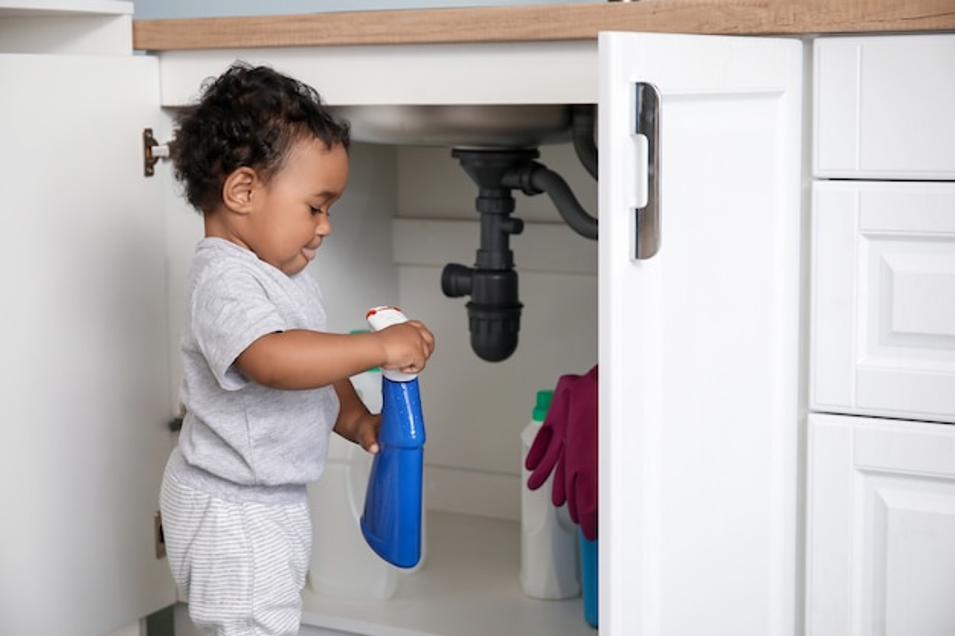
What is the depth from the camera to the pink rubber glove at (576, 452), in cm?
264.9
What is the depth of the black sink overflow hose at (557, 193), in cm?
280.2
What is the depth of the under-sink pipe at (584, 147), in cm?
269.7
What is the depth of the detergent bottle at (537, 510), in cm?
288.9
